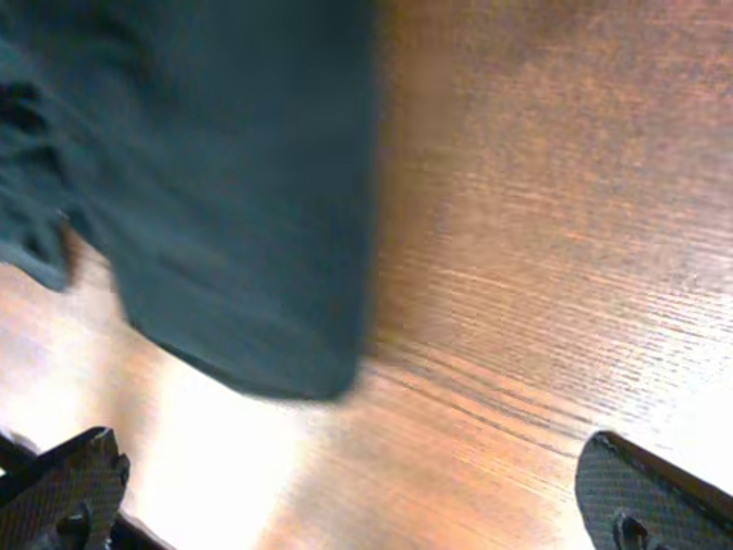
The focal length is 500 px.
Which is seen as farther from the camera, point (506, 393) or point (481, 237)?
point (506, 393)

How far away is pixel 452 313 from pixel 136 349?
24.7 centimetres

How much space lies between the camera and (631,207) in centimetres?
15.5

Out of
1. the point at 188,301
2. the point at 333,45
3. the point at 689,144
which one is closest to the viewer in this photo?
the point at 689,144

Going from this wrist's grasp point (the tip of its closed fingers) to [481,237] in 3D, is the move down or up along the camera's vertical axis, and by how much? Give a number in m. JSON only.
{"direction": "up", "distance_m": 0.048}

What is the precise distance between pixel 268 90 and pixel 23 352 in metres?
0.429

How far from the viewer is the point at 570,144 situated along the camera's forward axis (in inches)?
6.13

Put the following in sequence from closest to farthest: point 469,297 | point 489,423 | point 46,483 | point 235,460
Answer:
point 46,483 → point 469,297 → point 489,423 → point 235,460

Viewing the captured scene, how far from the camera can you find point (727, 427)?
168 mm

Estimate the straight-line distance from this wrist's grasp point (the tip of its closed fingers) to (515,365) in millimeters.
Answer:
121

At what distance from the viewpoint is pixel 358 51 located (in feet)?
0.558

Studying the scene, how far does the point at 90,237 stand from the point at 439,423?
0.234m

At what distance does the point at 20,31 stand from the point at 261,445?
0.861ft

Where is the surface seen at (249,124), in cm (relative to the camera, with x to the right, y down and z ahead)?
(-4.5, -5.7, 18.7)

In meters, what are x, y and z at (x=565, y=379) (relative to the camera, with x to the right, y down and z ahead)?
(0.075, 0.040, 0.190)

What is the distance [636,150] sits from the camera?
0.148m

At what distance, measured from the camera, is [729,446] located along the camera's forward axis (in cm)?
17.0

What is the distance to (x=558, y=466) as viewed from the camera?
0.208 m

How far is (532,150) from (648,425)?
10.8 centimetres

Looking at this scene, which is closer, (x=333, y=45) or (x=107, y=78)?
(x=333, y=45)

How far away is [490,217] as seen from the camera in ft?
0.585

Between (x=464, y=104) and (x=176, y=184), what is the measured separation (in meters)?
0.135

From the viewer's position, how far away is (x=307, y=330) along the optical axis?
0.232m

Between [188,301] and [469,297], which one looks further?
[188,301]

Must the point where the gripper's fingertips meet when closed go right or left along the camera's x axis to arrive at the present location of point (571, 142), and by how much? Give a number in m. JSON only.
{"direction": "right", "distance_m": 0.067}

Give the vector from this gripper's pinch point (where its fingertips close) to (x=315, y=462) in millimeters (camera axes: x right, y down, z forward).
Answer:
(-27, 77, 199)

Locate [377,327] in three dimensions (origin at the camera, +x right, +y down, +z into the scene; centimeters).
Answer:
(0.5, 2.4, 22.6)
